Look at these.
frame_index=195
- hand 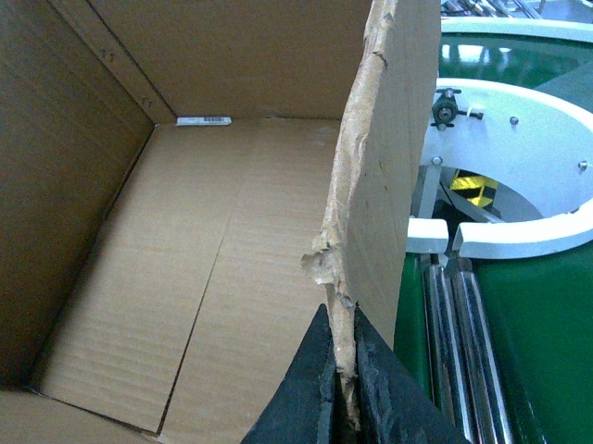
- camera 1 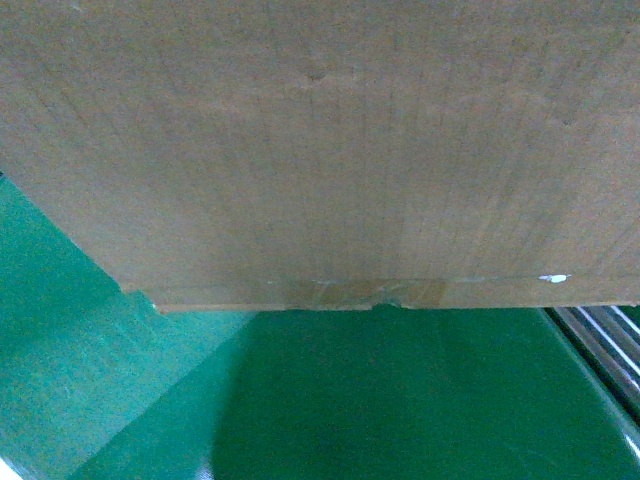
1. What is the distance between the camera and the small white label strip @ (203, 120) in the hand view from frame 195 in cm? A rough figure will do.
40 cm
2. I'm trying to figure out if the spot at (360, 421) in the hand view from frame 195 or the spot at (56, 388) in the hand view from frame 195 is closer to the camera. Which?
the spot at (360, 421) in the hand view from frame 195
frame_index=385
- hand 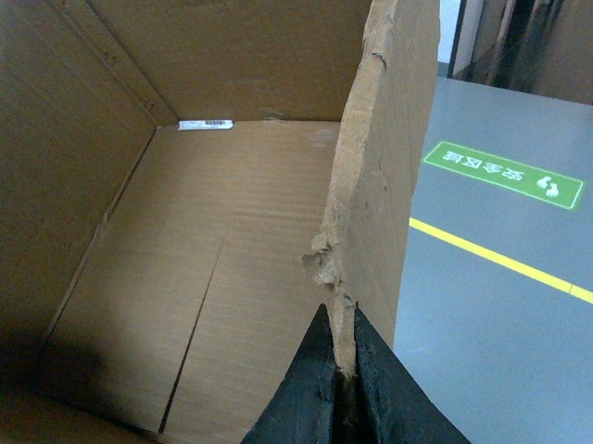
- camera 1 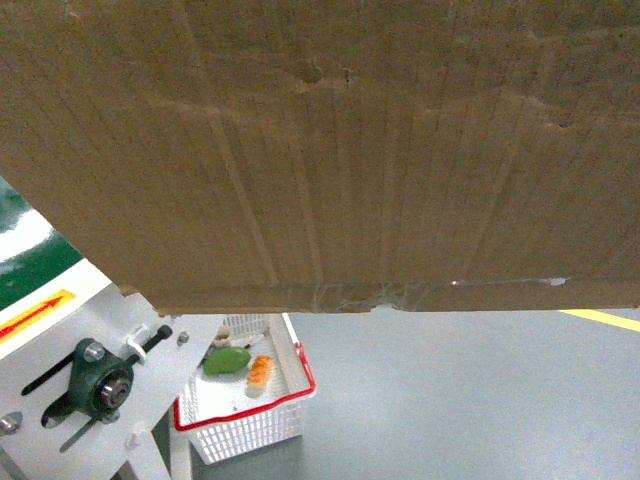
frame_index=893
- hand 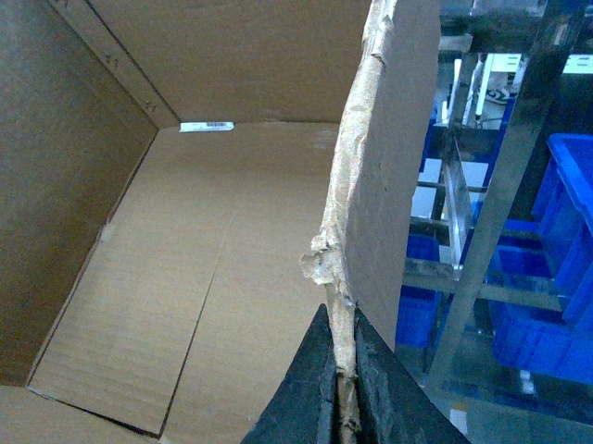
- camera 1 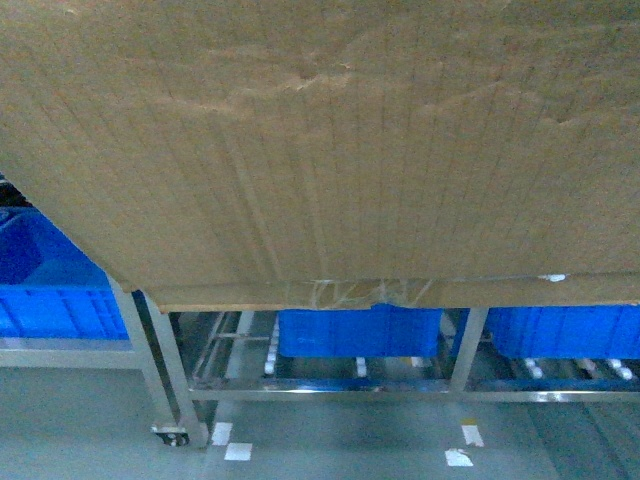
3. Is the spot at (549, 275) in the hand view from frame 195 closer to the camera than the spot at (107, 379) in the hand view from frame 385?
no
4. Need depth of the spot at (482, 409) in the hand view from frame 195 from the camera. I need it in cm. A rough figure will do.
38 cm
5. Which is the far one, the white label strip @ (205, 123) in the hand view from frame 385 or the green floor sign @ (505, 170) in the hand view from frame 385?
the green floor sign
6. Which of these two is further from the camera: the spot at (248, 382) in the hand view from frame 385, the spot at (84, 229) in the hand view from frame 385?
the spot at (84, 229) in the hand view from frame 385
